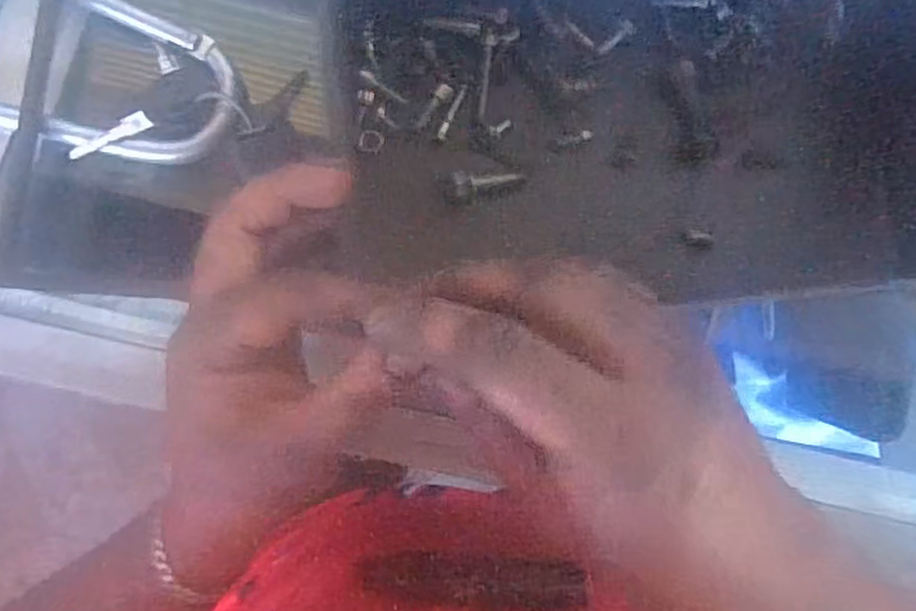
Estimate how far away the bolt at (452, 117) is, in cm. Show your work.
Edges: (465, 84), (438, 141)
Real span ≈ 3.1 cm
Span in the image = √((465 - 438)² + (141 - 84)²) = 63 px
Focal length ≈ 700 px
Distance from the camera = focal length · real span / span in the image = 700 · 3.1 / 63 = 34.4 cm
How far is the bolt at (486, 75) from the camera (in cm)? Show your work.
Edges: (491, 27), (477, 120)
Real span ≈ 4.7 cm
Span in the image = √((491 - 477)² + (120 - 27)²) = 94 px
Distance from the camera = focal length · real span / span in the image = 700 · 4.7 / 94 = 35.0 cm
